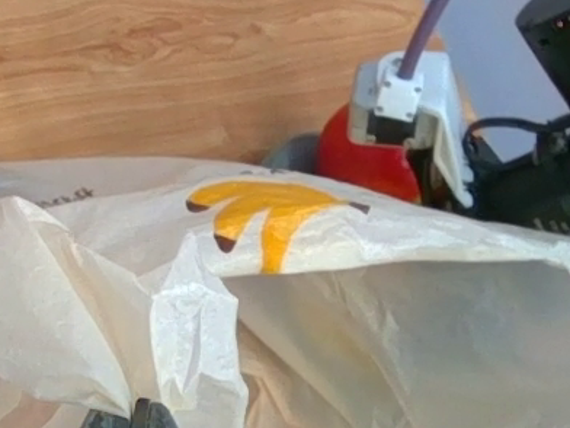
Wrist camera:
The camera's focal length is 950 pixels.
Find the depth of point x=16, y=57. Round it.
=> 54 cm
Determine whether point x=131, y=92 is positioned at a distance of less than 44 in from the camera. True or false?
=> true
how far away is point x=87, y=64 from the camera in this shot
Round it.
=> 58 cm
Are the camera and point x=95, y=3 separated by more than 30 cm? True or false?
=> true
